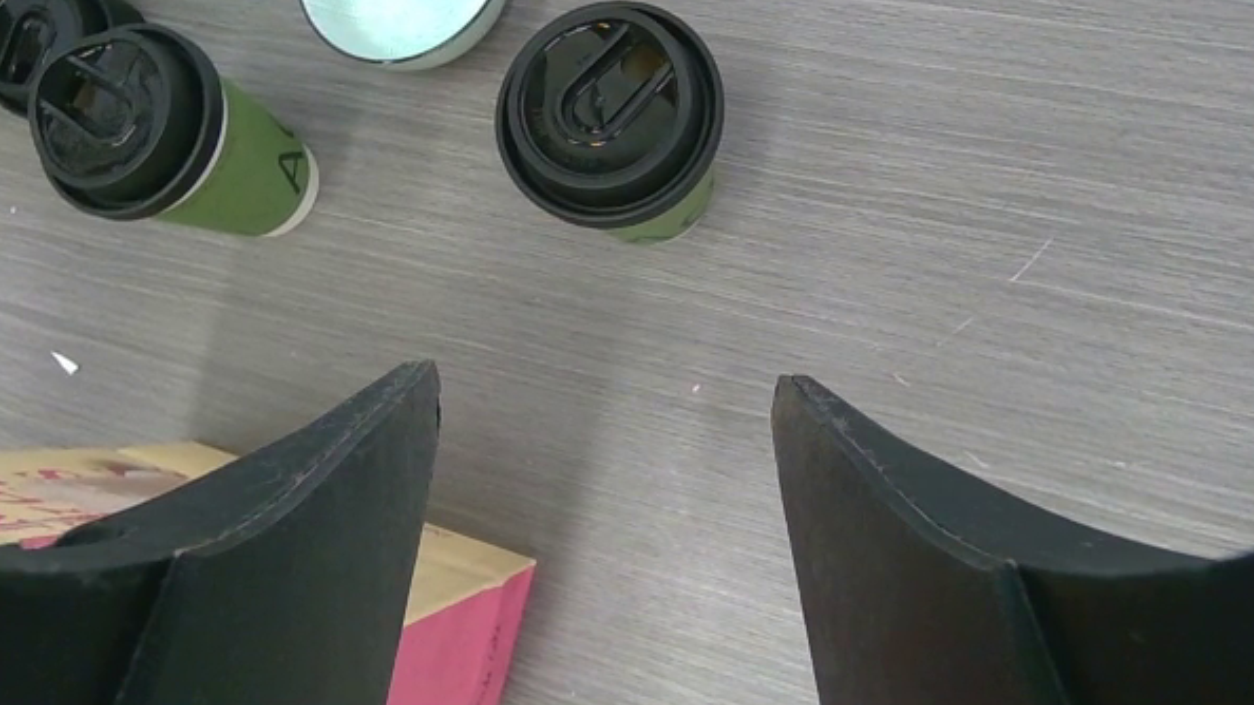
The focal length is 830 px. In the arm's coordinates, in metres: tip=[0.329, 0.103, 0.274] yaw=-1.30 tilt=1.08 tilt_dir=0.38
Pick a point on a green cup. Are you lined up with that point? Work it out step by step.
Green cup: pixel (142, 134)
Spot straight below the gripper: (723, 433)
Error right in the picture ≈ -0.230 m
Error up in the picture ≈ 0.121 m
Picture right, in the arm's axes = (cos(yaw), sin(yaw)) = (cos(-1.30), sin(-1.30)) = (0.267, -0.964)
Picture up, in the arm's axes = (-sin(yaw), cos(yaw)) = (0.964, 0.267)
Move = error right × picture right + error up × picture up = -0.230 × (0.267, -0.964) + 0.121 × (0.964, 0.267) = (0.055, 0.254) m
Goal = tip + move = (0.329, 0.103) + (0.055, 0.254) = (0.384, 0.357) m
Distance to move = √(0.055² + 0.254²) = 0.260 m
Lined up (within 0.02 m)? 0.260 ≥ 0.02, so no
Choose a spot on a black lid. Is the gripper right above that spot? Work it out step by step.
Black lid: pixel (611, 98)
Spot straight below the gripper: (723, 433)
Error right in the picture ≈ -0.028 m
Error up in the picture ≈ 0.119 m
Picture right, in the arm's axes = (cos(yaw), sin(yaw)) = (cos(-1.30), sin(-1.30)) = (0.267, -0.964)
Picture up, in the arm's axes = (-sin(yaw), cos(yaw)) = (0.964, 0.267)
Move = error right × picture right + error up × picture up = -0.028 × (0.267, -0.964) + 0.119 × (0.964, 0.267) = (0.107, 0.059) m
Goal = tip + move = (0.329, 0.103) + (0.107, 0.059) = (0.436, 0.162) m
Distance to move = √(0.107² + 0.059²) = 0.122 m
Lined up (within 0.02 m)? 0.122 ≥ 0.02, so no
